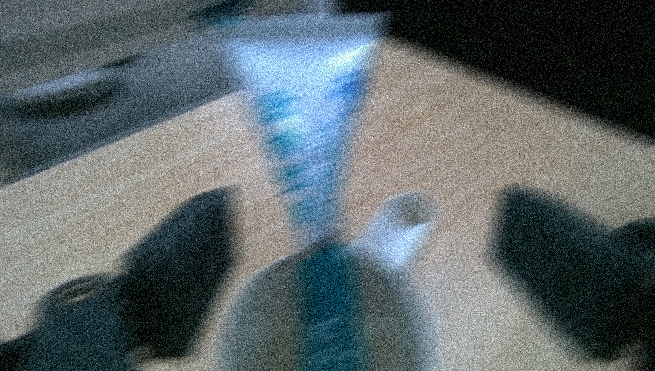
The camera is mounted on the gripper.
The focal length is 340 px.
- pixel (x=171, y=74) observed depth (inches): 68.6
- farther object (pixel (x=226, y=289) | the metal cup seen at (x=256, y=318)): pixel (x=226, y=289)
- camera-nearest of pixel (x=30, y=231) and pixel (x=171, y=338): pixel (x=171, y=338)
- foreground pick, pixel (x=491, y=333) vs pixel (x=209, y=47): pixel (x=491, y=333)
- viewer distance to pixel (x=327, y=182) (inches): 3.3
